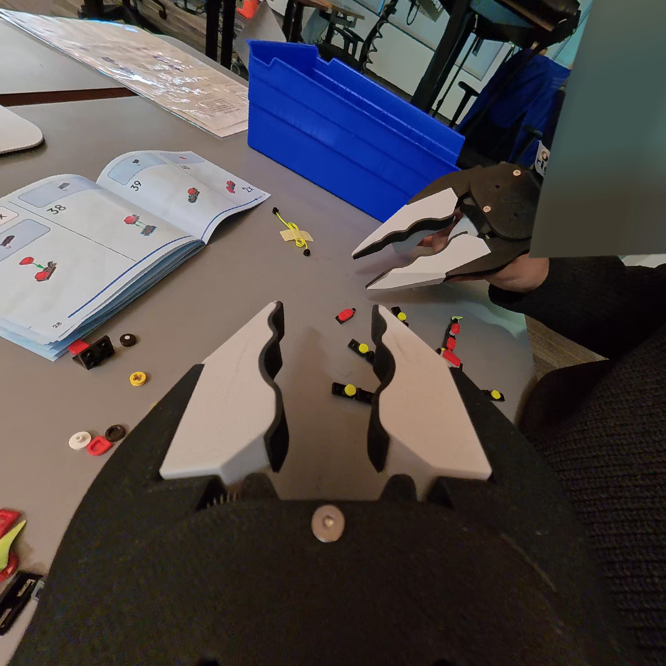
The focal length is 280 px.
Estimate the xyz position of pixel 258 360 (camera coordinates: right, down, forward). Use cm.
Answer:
(-2.5, 0.9, 9.4)

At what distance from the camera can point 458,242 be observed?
0.230 m

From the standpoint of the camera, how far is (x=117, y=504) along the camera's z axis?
56 mm

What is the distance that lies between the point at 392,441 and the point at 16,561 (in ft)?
0.500

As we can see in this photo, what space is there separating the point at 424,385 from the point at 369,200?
0.350m

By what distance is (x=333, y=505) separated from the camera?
5.3cm

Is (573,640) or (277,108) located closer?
(573,640)

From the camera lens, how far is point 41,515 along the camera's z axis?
0.117 meters

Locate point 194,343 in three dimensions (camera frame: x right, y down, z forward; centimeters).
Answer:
(-9.2, 0.7, 18.6)

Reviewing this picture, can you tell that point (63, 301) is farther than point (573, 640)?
Yes

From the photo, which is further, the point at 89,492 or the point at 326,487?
the point at 326,487

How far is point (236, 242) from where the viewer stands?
259 mm

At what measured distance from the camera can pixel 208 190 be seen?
269 millimetres

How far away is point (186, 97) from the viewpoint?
394mm

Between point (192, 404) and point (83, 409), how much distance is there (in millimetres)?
111

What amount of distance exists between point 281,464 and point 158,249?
16.5 cm

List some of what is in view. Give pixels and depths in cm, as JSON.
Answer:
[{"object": "blue bin", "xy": [346, 126], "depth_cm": 32.1}]

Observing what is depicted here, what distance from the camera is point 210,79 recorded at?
0.467m
